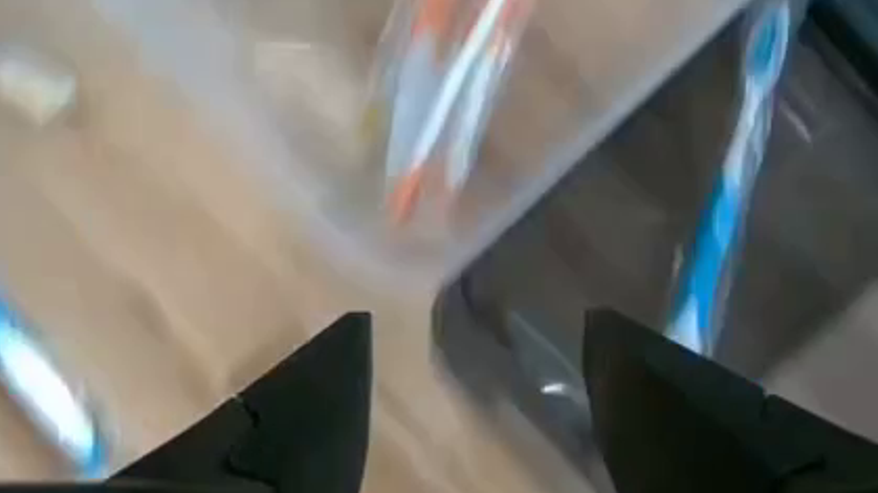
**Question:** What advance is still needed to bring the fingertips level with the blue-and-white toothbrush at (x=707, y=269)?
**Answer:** Roughly 13.9 centimeters.

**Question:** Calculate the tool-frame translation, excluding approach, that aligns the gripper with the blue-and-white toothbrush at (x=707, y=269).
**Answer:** Move the gripper 9.8 centimeters to the right and 5.3 centimeters down.

